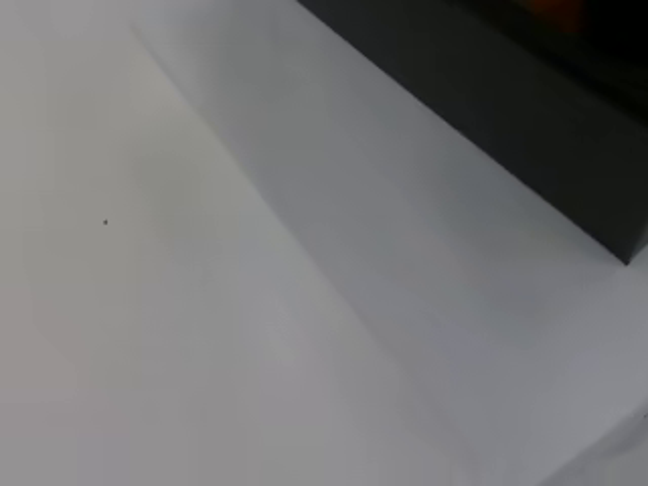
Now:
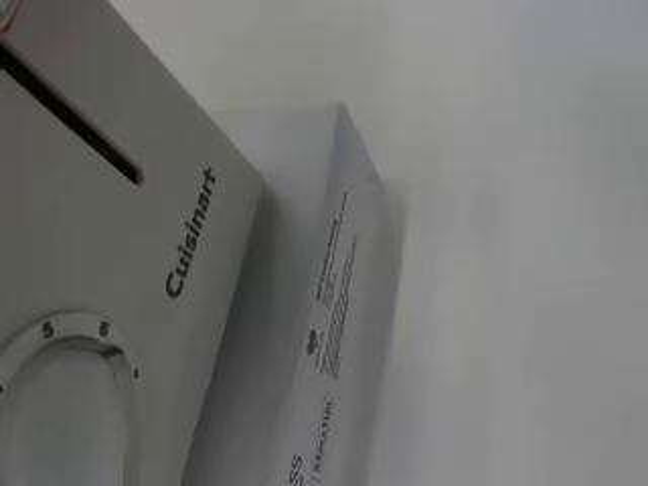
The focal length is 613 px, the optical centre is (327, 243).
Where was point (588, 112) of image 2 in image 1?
[26, 83]
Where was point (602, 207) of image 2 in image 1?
[33, 138]
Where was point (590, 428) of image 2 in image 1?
[26, 260]
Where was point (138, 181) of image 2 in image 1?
out of view
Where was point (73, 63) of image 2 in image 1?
out of view
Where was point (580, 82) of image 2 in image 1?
[22, 65]
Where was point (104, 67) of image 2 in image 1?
out of view
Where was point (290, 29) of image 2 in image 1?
out of view
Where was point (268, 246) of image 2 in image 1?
out of view
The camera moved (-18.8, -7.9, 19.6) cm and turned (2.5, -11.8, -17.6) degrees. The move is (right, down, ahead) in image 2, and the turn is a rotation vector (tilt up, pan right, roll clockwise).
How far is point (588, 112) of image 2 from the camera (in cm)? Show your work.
Match in image 1: (26, 83)
Lens distortion: small
With the camera's turn undone = (26, 83) rotated by (-2.5, 11.8, 17.6) degrees = (223, 62)
Parallax in x = 223 - 588 = -365 px
Pixels from centre = 223 - 327 = -104 px
Depth = (focal length * move right - pixels from centre * move ahead) / parallax = (613 * (-18.8) - (-104) * 19.6) / (-365) = (-11524.4 - (-2038.4)) / (-365) = -9486 / (-365) = 26.0 cm
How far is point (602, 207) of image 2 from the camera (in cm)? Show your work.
Match in image 1: (33, 138)
Lens distortion: small
With the camera's turn undone = (33, 138) rotated by (-2.5, 11.8, 17.6) degrees = (213, 112)
Parallax in x = 213 - 602 = -389 px
Pixels from centre = 213 - 327 = -114 px
Depth = (focal length * move right - pixels from centre * move ahead) / parallax = (613 * (-18.8) - (-114) * 19.6) / (-389) = (-11524.4 - (-2234.4)) / (-389) = -9290 / (-389) = 23.9 cm
